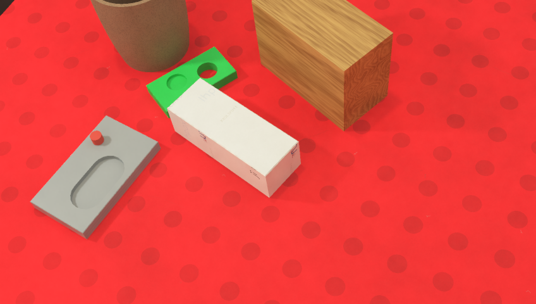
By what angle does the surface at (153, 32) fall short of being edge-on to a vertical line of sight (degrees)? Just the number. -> 2
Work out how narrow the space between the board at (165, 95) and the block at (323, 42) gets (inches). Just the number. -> 1.1
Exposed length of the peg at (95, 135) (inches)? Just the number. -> 0.3
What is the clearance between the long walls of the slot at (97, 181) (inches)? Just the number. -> 1.2
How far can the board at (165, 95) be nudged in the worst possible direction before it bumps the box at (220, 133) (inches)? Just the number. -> 0.2
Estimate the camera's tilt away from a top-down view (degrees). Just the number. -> 33
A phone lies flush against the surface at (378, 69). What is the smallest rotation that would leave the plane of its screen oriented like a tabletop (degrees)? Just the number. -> 90
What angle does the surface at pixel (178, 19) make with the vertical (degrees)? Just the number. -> 3
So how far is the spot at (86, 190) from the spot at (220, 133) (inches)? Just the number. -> 5.2
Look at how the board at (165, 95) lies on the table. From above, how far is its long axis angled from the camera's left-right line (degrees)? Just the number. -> 35
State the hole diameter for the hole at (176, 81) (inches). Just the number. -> 0.8
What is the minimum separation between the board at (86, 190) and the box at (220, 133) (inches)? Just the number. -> 0.9
